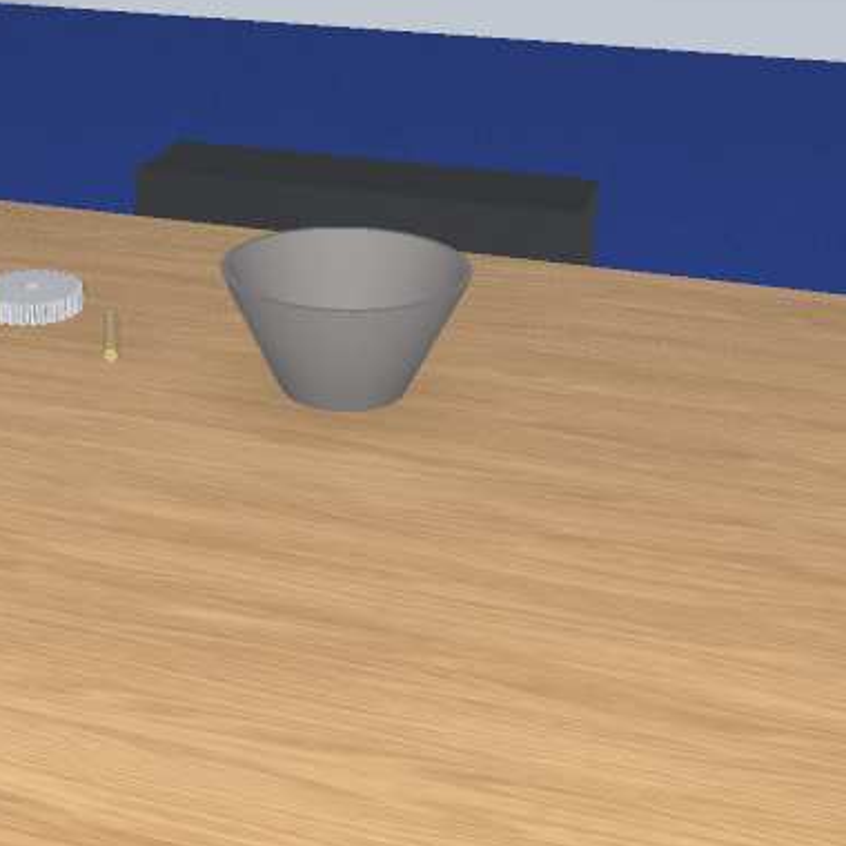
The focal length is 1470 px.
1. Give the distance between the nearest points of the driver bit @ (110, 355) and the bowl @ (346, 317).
About 7 centimetres.
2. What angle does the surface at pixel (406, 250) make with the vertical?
About 25 deg.
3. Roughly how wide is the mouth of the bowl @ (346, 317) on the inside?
About 11 centimetres.
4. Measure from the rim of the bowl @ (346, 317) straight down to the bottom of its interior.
About 5 centimetres.
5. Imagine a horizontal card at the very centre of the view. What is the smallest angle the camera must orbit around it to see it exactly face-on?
About 64 deg.
